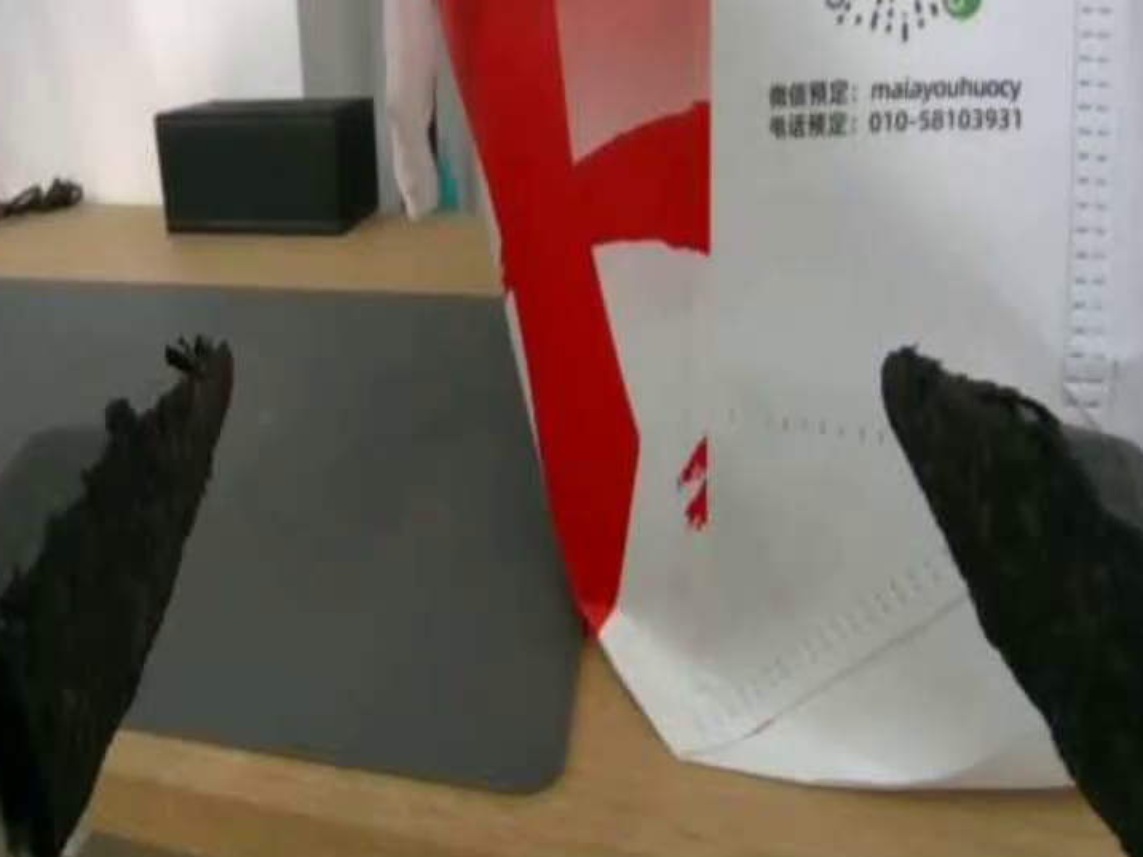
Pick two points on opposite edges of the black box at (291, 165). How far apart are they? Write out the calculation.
Actual size ≈ 22.4 cm
Edge pixels: (159, 169), (375, 164)
Size in the image = √((375 - 159)² + (169 - 164)²) = 216 px
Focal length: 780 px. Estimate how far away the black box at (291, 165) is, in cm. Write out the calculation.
Depth = focal length × actual size / size in the image = 780 × 22.4 / 216 = 80.9 cm
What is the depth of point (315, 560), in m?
0.38
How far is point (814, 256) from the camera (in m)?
0.21
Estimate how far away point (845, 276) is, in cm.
21.4
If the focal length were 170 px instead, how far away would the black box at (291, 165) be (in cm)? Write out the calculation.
Depth = focal length × actual size / size in the image = 170 × 22.4 / 216 = 17.6 cm
